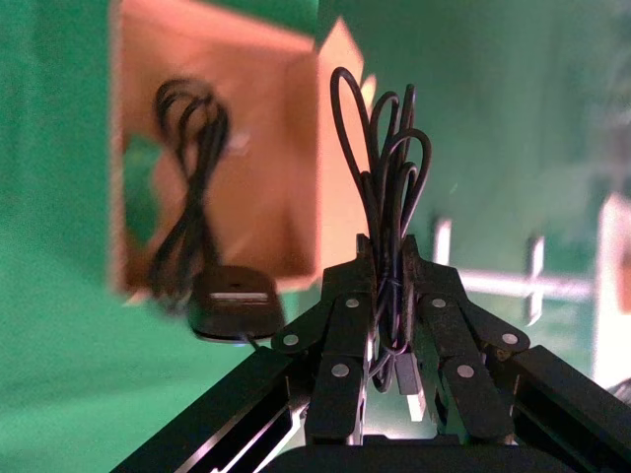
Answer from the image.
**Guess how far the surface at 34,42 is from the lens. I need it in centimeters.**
~34.3 cm

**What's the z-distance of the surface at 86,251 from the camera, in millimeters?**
~359 mm

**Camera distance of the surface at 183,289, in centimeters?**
~37.0 cm

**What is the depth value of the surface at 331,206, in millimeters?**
~496 mm

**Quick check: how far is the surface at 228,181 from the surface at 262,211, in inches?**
~1.8 in

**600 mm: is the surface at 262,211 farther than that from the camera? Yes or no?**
No

